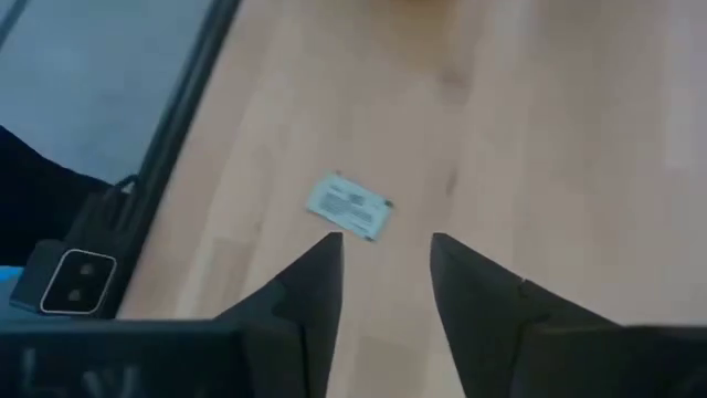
Ignoring left-right and up-down, how far ahead of the fingers along the gripper's pointing direction is the small whitish green-printed paper sachet? A rough figure will do. Tell me briefly.

About 156 mm, forward only.

Please say if the small whitish green-printed paper sachet is on the left or right of the tool. Tell me briefly.

Left!

